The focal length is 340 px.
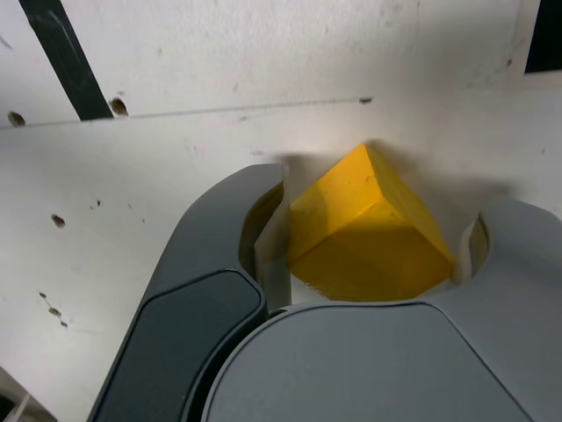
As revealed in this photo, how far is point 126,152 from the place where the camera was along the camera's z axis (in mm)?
169

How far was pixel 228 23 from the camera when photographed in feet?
0.405

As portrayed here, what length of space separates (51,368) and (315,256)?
38.1cm

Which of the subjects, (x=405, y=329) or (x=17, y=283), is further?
(x=17, y=283)

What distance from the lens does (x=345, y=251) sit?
0.352 feet

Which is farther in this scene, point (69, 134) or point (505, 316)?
point (69, 134)

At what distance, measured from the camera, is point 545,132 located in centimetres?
11.9

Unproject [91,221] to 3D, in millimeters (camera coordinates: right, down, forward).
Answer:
(-112, 6, 205)

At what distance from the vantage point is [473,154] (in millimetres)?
130

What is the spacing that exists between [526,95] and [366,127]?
5.3 cm

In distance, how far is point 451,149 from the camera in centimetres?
13.0

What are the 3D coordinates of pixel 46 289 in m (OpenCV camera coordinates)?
(-0.181, 0.061, 0.265)

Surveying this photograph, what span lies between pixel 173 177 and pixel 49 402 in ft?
1.376

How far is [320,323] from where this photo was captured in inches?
2.39

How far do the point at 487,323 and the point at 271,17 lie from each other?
11.3 cm

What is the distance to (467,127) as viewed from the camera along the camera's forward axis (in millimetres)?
125

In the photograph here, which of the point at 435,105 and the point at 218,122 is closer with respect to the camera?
the point at 435,105

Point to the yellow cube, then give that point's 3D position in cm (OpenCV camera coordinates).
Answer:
(370, 229), at (2.7, 0.5, 10.2)
